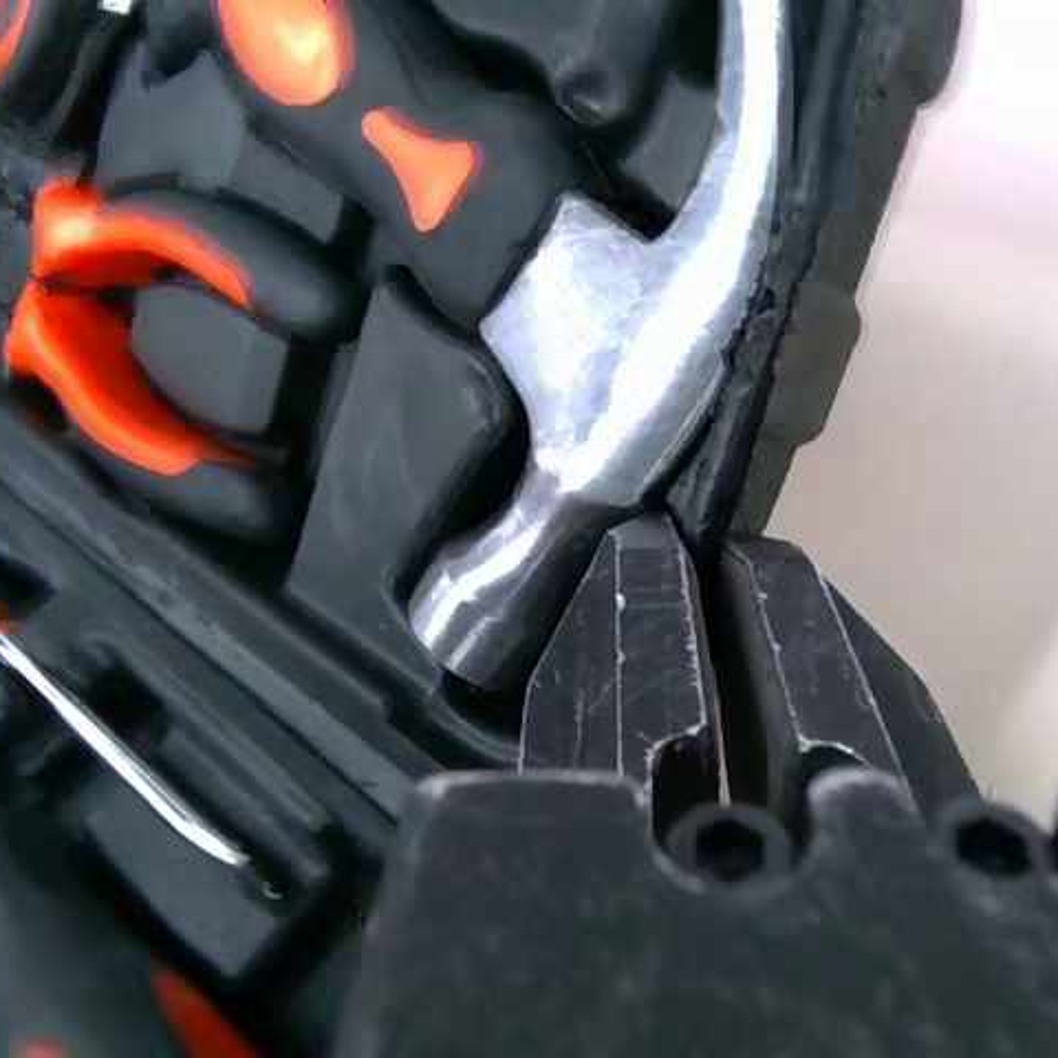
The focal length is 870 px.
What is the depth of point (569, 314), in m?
0.085
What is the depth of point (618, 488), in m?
0.085
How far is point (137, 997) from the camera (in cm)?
8.7
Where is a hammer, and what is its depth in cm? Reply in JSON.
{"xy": [611, 331], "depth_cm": 8.3}
